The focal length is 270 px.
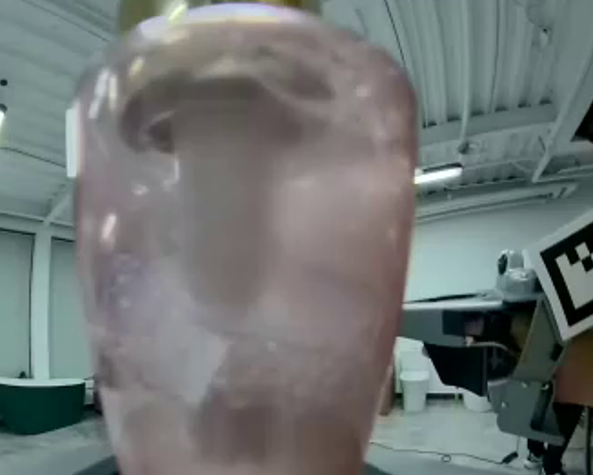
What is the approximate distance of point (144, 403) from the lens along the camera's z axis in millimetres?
89

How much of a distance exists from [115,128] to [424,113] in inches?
114.98

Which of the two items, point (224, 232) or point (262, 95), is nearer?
point (224, 232)

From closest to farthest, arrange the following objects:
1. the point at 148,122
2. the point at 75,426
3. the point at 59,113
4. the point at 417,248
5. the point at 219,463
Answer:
the point at 219,463 < the point at 148,122 < the point at 59,113 < the point at 75,426 < the point at 417,248

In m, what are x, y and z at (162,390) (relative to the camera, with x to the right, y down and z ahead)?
(-0.054, 0.063, 0.093)

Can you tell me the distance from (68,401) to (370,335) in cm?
360.7

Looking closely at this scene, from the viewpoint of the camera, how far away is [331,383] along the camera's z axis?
0.113 metres

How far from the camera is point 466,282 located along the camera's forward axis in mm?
3627

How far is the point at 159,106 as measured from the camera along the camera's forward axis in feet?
0.406

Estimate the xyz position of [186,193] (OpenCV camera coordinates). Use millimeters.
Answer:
(-47, -21, 116)

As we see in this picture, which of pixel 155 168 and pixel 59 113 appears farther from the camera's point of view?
pixel 59 113

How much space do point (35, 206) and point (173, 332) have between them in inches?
161.34

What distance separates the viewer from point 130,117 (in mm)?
119

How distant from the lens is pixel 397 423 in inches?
101.87

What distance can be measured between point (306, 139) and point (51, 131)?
272.2 centimetres

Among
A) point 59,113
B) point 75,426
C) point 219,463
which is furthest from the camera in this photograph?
point 75,426

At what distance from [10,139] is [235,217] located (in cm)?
292.2

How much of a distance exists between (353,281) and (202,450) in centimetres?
10.3

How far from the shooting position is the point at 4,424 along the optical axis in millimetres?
1481

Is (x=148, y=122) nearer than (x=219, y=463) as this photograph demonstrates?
No

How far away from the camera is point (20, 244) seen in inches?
97.56

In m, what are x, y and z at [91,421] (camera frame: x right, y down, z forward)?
(-2.387, 2.141, 2.170)

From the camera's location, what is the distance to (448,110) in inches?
97.46
